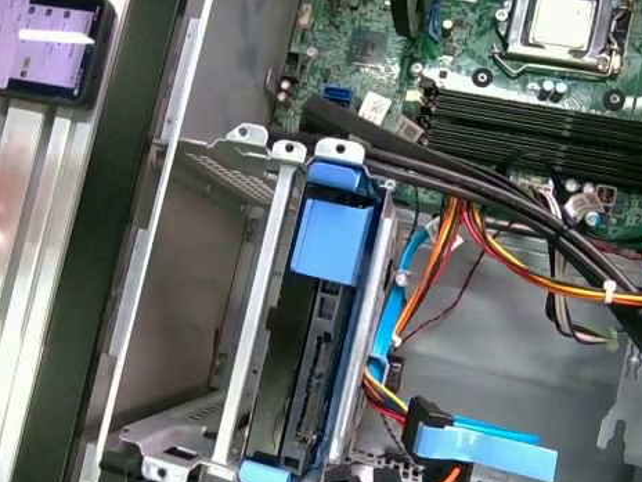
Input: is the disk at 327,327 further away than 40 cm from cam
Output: No.
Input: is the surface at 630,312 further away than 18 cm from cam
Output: Yes.
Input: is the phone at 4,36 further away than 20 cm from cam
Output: Yes.
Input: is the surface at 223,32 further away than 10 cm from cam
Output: Yes.
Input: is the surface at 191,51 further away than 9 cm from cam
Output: Yes.
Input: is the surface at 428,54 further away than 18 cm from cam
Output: Yes.
